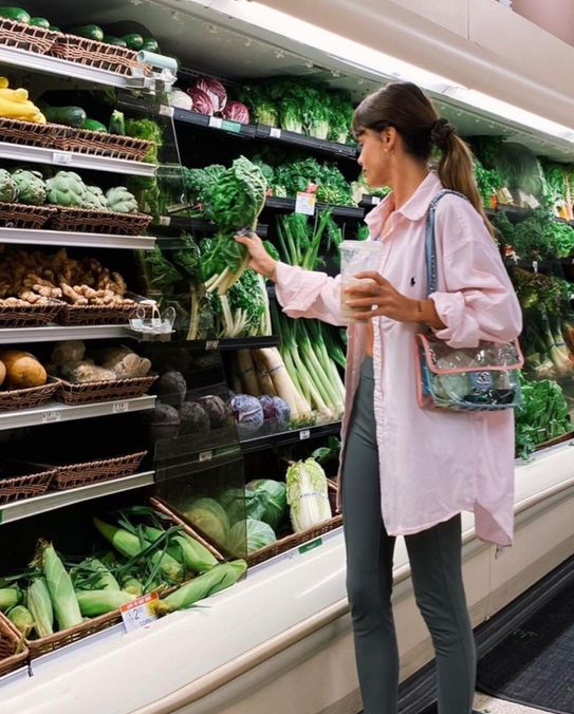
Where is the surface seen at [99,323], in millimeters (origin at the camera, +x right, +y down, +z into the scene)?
(-530, -94, 2632)

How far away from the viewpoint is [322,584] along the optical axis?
2.88 metres

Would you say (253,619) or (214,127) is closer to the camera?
(253,619)

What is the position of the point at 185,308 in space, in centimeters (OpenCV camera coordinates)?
(-31, -15, 286)

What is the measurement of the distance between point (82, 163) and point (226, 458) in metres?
0.98

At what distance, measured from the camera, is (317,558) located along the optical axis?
3045mm

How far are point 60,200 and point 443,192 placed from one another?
1.02 metres

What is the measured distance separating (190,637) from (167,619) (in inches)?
4.3

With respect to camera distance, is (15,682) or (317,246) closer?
(15,682)

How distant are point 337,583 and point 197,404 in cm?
72

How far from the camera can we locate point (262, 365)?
12.2 feet

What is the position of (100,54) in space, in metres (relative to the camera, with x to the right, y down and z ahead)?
(-0.52, -0.84, 2.62)

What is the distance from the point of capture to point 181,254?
2854 mm

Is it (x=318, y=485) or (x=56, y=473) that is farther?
(x=318, y=485)

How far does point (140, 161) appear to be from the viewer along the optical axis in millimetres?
2743

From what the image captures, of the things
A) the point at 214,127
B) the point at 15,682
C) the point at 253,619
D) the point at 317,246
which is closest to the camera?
the point at 15,682

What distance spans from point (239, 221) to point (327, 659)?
4.68 feet

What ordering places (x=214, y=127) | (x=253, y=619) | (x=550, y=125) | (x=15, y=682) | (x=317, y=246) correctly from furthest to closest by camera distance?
(x=550, y=125), (x=317, y=246), (x=214, y=127), (x=253, y=619), (x=15, y=682)

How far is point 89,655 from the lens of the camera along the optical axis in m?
2.28

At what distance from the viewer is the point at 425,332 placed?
8.19 feet

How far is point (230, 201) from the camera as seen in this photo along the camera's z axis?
9.92 feet

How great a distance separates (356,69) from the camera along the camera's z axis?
3.53m

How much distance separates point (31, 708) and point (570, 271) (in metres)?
5.13
